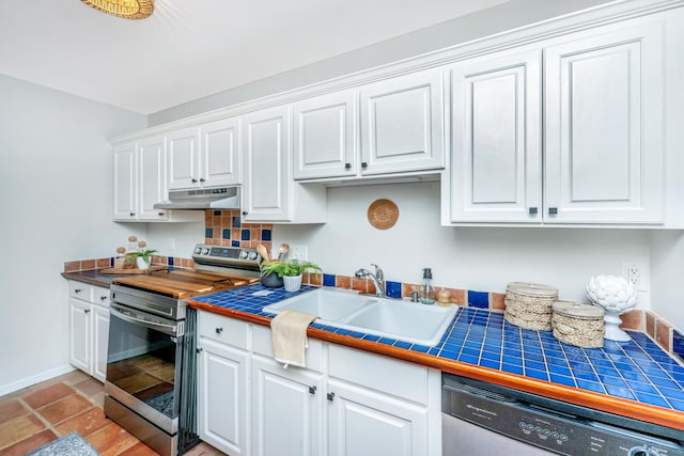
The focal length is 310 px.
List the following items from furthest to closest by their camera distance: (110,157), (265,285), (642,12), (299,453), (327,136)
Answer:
1. (110,157)
2. (265,285)
3. (327,136)
4. (299,453)
5. (642,12)

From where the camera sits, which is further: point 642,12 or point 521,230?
point 521,230

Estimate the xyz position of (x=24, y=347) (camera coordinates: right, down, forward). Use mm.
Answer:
(-2562, 964, 2484)

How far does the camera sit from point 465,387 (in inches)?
40.9

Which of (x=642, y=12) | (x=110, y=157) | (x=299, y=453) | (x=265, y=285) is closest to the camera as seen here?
(x=642, y=12)

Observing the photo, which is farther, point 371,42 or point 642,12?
point 371,42

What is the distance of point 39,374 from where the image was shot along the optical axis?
2.55m

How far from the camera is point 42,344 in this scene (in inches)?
102

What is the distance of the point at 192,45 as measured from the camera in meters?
2.01

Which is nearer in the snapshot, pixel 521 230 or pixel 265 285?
pixel 521 230

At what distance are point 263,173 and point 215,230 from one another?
1015mm

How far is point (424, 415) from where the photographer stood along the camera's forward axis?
1115mm

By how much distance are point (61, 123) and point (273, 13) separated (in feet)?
7.46

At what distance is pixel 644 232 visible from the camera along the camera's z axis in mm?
1319

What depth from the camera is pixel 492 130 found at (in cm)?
131

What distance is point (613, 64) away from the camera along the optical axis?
3.67 feet

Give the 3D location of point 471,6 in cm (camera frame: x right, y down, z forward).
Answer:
(70, -120, 167)

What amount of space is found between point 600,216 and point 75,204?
3691 millimetres

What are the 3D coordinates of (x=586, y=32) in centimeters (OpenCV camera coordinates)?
(92, -74, 116)

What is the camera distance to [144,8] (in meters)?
1.57

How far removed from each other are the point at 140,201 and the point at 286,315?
210 cm

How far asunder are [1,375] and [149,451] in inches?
62.0

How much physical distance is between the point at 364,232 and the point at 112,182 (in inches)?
103
